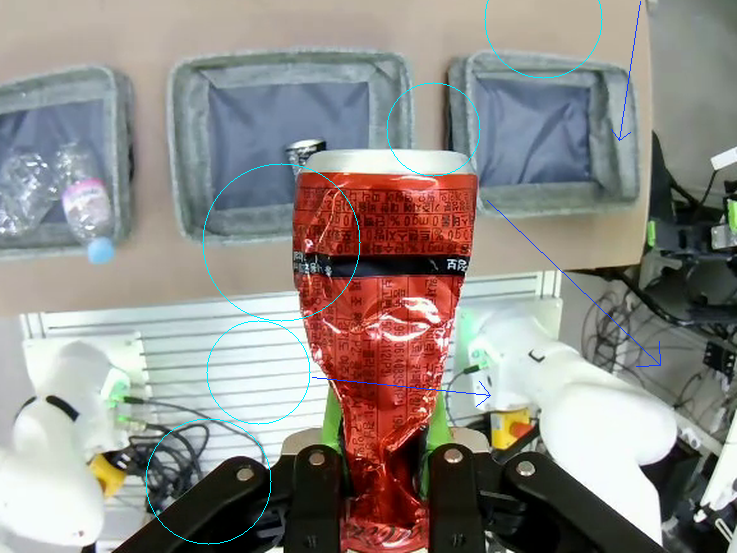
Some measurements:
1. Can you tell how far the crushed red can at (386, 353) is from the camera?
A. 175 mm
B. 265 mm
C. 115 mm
C
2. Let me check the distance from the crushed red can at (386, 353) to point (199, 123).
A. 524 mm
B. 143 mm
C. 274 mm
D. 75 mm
A
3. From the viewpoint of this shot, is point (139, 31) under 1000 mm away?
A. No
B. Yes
B
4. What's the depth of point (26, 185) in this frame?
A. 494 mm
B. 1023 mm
A
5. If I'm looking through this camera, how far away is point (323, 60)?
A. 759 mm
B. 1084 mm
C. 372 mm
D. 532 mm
D
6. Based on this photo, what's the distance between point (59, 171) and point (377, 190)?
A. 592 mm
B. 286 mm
A
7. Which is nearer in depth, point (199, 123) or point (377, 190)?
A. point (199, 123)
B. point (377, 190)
B
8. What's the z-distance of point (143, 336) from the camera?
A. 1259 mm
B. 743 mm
B
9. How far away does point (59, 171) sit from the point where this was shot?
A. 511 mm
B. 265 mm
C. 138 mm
A
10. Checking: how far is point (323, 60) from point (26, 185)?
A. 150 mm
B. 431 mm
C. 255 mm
B
